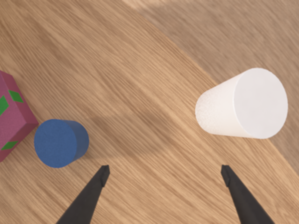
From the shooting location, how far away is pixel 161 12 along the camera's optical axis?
0.89 m

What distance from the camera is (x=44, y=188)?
189mm

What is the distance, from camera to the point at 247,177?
0.668ft

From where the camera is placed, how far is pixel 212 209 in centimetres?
19.9

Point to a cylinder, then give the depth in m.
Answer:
[60, 142], 0.153 m

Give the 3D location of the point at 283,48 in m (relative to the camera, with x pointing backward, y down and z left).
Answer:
(-0.929, -0.390, -0.813)

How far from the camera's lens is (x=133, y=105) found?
0.662 feet

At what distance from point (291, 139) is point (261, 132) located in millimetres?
1080

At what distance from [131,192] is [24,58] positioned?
0.666 feet

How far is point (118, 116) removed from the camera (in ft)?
0.66

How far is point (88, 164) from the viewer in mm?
194

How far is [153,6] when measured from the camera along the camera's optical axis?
89.2 centimetres

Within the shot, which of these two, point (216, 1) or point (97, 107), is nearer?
point (97, 107)

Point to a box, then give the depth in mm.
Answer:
(0, 118), 163 mm

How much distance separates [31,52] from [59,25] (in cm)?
4.7

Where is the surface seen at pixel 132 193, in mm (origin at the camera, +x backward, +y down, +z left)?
(-195, 88, 19)

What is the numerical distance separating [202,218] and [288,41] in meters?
1.24
